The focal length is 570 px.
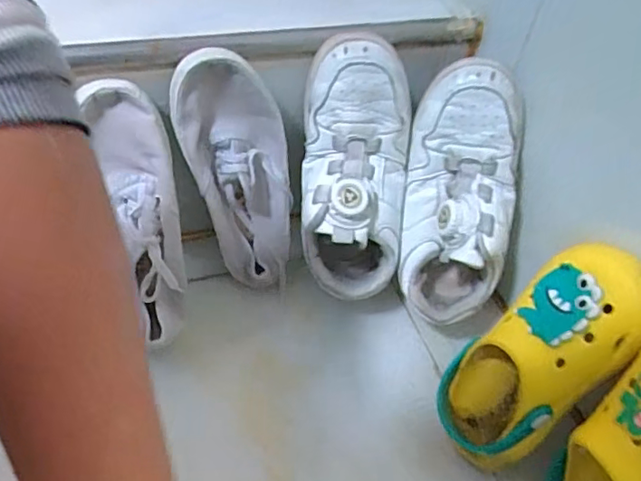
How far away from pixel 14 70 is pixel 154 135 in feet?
0.77

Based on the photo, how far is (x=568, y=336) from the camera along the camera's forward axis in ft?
1.14

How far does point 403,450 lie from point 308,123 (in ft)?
0.84

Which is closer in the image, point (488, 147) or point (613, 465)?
point (613, 465)

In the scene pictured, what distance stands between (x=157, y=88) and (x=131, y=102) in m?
0.03

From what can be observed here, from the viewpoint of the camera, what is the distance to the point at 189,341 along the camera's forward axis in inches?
17.12

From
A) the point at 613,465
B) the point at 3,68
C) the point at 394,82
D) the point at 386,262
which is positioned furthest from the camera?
the point at 386,262

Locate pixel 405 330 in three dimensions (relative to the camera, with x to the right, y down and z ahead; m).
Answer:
(0.073, 0.077, 0.487)

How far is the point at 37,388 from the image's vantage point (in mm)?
181

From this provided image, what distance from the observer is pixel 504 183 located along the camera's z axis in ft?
1.38

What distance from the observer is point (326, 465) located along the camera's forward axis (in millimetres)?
407

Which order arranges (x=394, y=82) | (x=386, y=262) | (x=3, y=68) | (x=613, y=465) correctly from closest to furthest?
(x=3, y=68) → (x=613, y=465) → (x=394, y=82) → (x=386, y=262)

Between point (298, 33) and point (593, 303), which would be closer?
point (593, 303)

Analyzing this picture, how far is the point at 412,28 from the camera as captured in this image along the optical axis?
45.6 centimetres

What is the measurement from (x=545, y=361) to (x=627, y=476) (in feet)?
0.24

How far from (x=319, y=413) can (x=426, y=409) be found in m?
0.09

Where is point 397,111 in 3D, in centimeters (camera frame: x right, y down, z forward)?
(5.8, -9.7, 42.7)

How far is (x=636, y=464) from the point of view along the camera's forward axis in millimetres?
318

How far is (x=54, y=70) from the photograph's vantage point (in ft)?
0.61

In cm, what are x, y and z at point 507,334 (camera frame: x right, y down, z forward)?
(12.1, 6.1, 36.8)

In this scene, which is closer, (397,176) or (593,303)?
(593,303)

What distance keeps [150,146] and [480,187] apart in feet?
0.79

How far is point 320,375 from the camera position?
1.481ft
